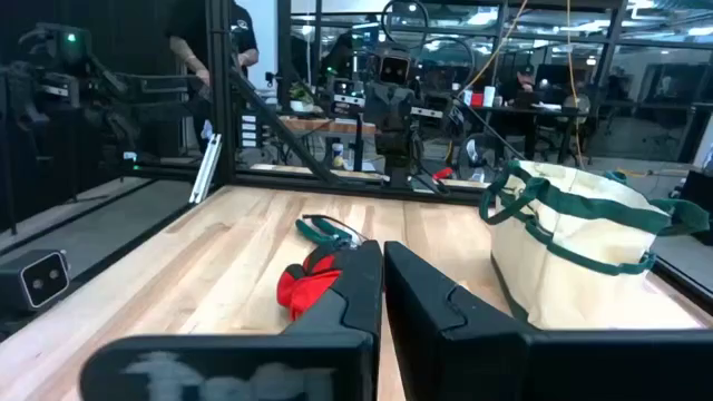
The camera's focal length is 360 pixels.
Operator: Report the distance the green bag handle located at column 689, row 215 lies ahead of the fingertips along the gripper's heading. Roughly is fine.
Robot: About 22 cm
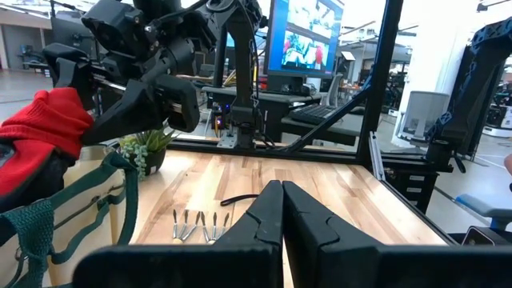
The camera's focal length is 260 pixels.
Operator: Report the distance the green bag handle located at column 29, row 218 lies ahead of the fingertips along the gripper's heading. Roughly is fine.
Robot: About 4 cm
